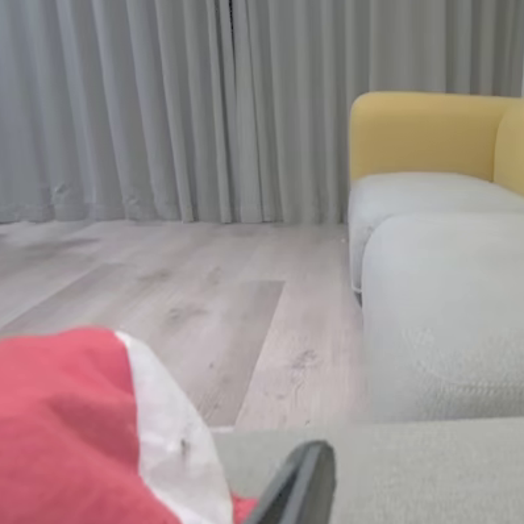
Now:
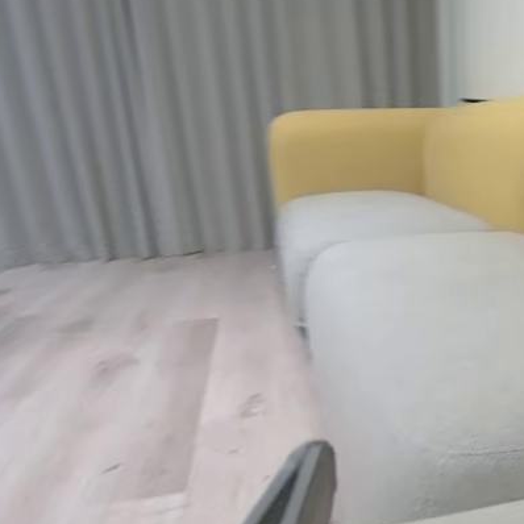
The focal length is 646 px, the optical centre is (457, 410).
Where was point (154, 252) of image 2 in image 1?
[234, 217]
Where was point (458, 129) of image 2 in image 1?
out of view
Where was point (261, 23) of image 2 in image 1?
[354, 5]
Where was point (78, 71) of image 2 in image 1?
[180, 41]
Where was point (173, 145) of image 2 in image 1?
[260, 117]
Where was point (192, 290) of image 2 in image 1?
[264, 255]
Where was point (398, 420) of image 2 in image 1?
[418, 355]
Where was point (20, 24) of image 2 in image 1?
out of view
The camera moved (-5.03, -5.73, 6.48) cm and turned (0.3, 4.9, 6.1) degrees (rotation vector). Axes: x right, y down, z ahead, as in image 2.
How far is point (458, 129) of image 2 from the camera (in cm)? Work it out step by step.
Match in image 1: out of view, so can't triangulate
Estimated depth ≈ 212.6 cm
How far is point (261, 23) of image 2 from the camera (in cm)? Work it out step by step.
Match in image 1: (354, 5)
Lens distortion: too large to triangulate
Estimated depth ≈ 300.4 cm
